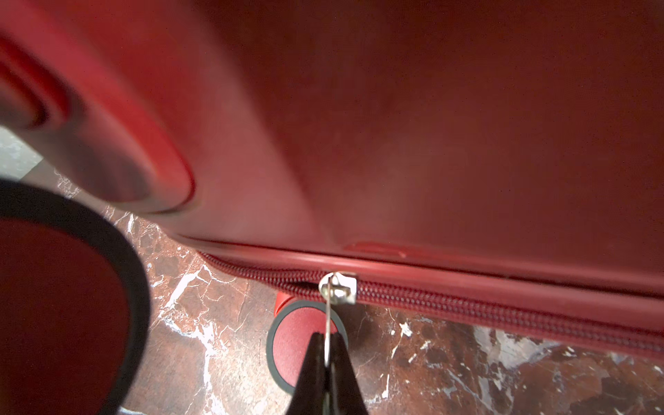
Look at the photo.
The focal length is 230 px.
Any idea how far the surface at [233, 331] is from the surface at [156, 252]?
roughly 13.5 cm
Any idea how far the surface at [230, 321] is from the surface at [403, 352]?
roughly 15.5 cm
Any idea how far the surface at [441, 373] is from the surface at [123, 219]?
roughly 38.1 cm
